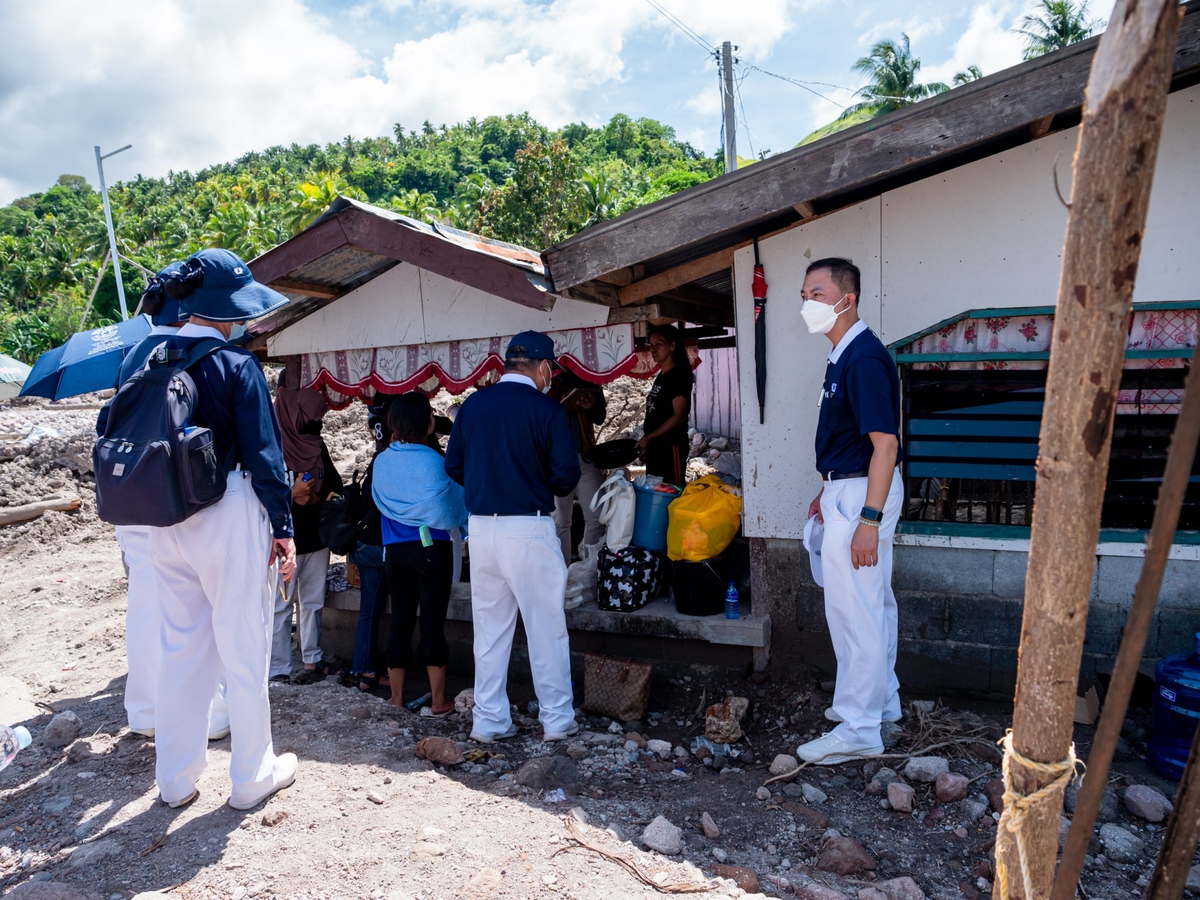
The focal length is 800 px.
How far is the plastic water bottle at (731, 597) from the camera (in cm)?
490.6
